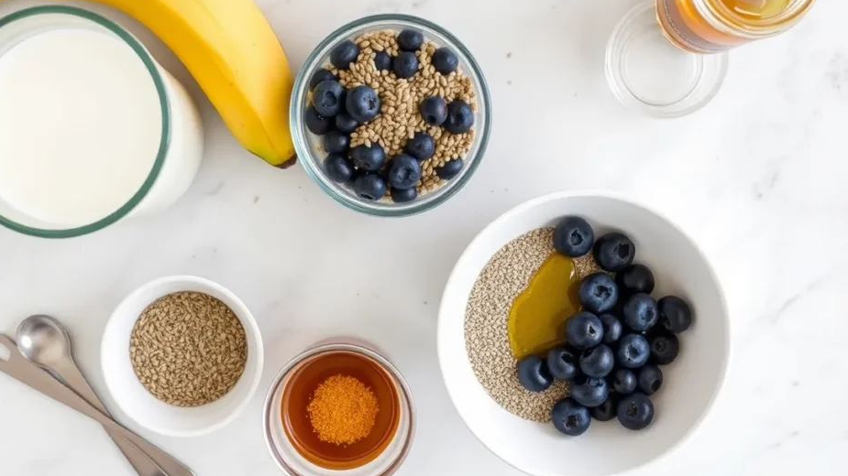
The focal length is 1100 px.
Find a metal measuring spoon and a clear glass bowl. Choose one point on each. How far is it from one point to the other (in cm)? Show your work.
Metal measuring spoon: pixel (61, 364), depth ≈ 56.0 cm
Clear glass bowl: pixel (313, 142), depth ≈ 52.1 cm
Gap across the image ≈ 17.2 cm
Depth gap = 56.0 - 52.1 = 3.9 cm
Distance = sqrt(gap across the image^2 + depth gap^2) = sqrt(17.2^2 + 3.9^2) = 17.6 cm
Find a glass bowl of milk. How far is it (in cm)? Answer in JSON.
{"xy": [67, 124], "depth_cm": 49.5}
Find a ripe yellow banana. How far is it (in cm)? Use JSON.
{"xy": [168, 9], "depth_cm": 50.1}
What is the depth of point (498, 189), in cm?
55.4
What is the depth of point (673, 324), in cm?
52.6
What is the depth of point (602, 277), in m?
0.525
